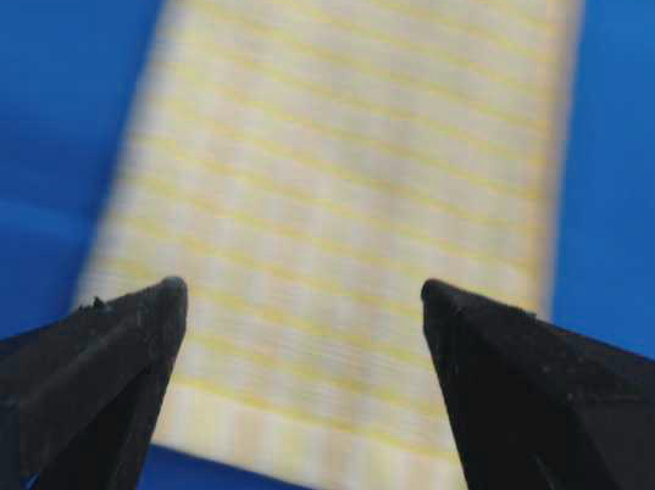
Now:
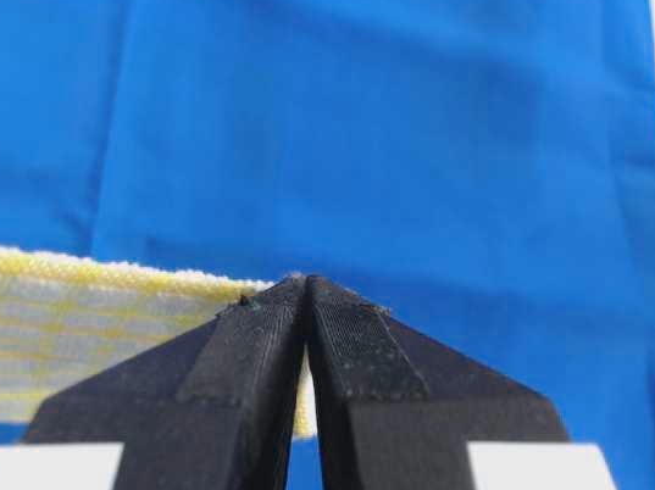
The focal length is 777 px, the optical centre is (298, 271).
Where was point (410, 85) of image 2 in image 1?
out of view
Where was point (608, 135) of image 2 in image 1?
out of view
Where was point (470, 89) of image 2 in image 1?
out of view
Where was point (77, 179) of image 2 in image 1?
out of view
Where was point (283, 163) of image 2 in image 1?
out of view
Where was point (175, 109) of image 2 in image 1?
out of view
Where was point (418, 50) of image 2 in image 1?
out of view
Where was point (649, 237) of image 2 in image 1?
out of view
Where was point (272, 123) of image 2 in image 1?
out of view
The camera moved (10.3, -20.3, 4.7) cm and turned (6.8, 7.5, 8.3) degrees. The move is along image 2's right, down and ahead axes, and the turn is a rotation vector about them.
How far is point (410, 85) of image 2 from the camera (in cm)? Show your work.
Same point in image 1: out of view, so can't triangulate
Depth ≈ 40.0 cm
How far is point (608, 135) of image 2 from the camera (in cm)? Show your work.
Same point in image 1: out of view, so can't triangulate
Depth ≈ 42.7 cm
